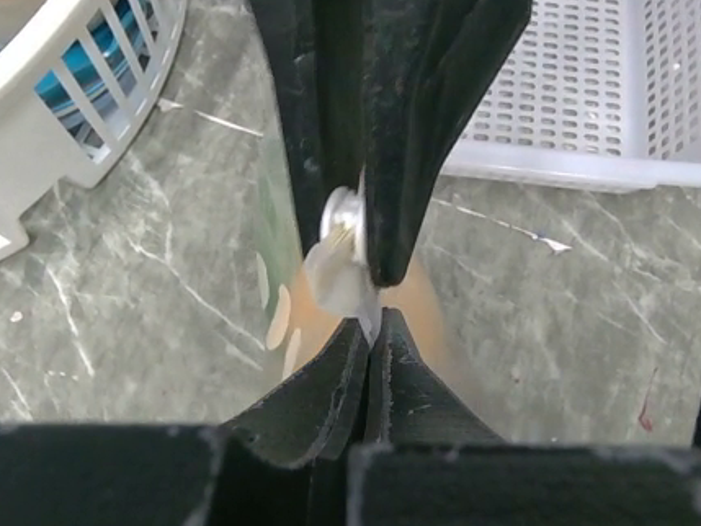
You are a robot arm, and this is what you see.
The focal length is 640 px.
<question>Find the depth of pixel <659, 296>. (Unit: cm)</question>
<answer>41.1 cm</answer>
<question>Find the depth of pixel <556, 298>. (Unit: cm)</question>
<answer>41.5 cm</answer>
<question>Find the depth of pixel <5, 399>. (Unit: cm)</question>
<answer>41.6 cm</answer>
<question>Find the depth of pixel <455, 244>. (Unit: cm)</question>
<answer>43.0 cm</answer>
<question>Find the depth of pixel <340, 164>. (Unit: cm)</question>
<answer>13.0 cm</answer>
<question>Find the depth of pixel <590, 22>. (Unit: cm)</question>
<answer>47.2 cm</answer>
